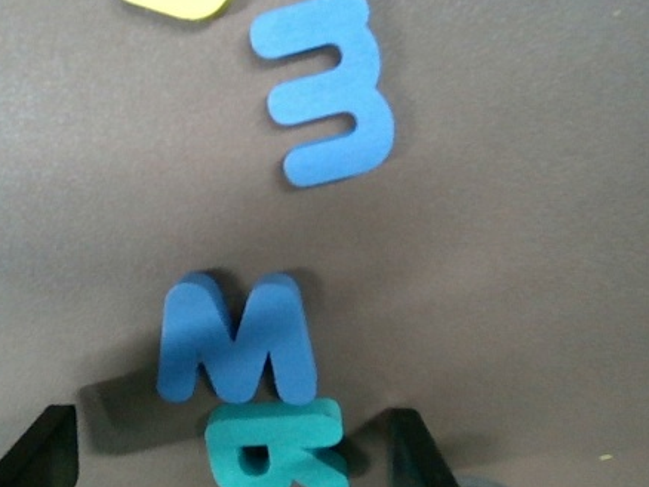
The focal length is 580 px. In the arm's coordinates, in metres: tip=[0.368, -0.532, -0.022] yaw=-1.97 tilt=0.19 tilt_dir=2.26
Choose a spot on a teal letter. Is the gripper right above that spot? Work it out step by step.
Teal letter: pixel (277, 450)
Going straight down, the gripper lands at: (232, 442)
Gap right in the picture ≈ 0.014 m
Gap up in the picture ≈ 0.013 m
Picture right, in the arm's axes = (cos(yaw), sin(yaw)) = (cos(-1.97), sin(-1.97)) = (-0.389, -0.921)
Picture up, in the arm's axes = (-sin(yaw), cos(yaw)) = (0.921, -0.389)
Move = gap right * picture right + gap up * picture up = 0.014 * (-0.389, -0.921) + 0.013 * (0.921, -0.389) = (0.007, -0.018) m
New position = tip + move = (0.368, -0.532) + (0.007, -0.018) = (0.375, -0.550) m
Distance to move = sqrt(0.007^2 + (-0.018)^2) = 0.019 m
Lined up (within 0.02 m)? 0.019 < 0.02, so yes
